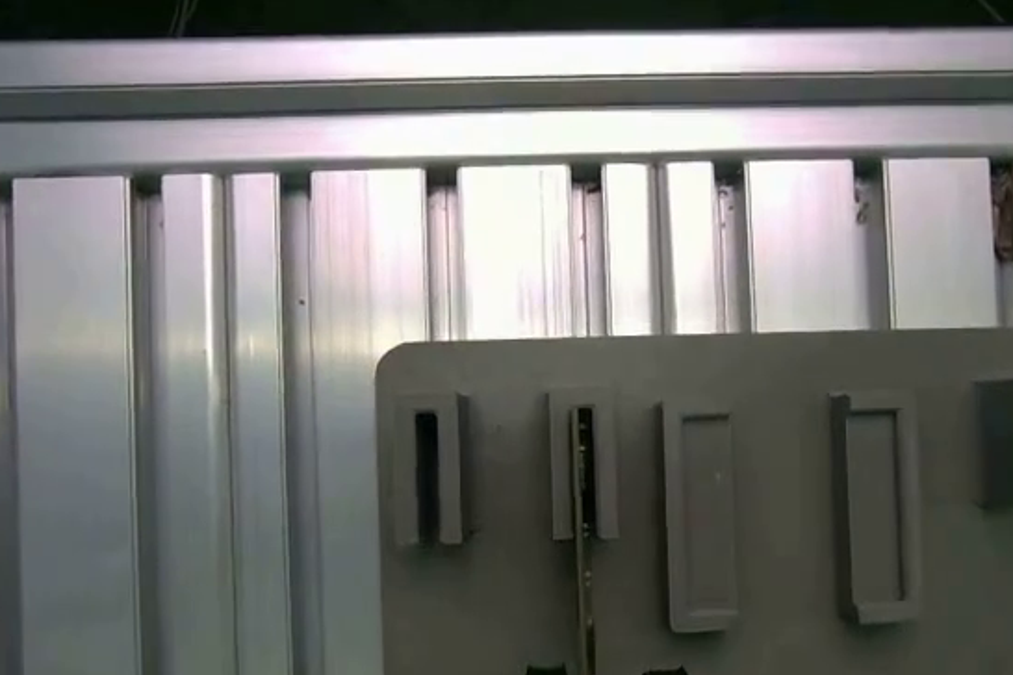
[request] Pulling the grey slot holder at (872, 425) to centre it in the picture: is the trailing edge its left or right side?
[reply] right
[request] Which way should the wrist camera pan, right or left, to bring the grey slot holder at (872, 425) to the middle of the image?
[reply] right
